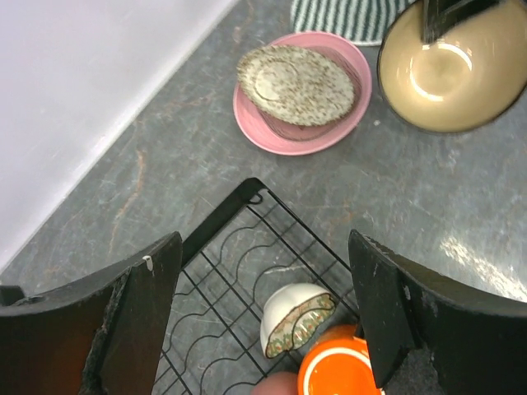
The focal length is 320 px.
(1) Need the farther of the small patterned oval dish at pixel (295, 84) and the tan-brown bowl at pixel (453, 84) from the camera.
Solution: The more distant is the small patterned oval dish.
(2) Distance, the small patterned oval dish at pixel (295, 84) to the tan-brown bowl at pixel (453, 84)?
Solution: About 21.1 cm apart.
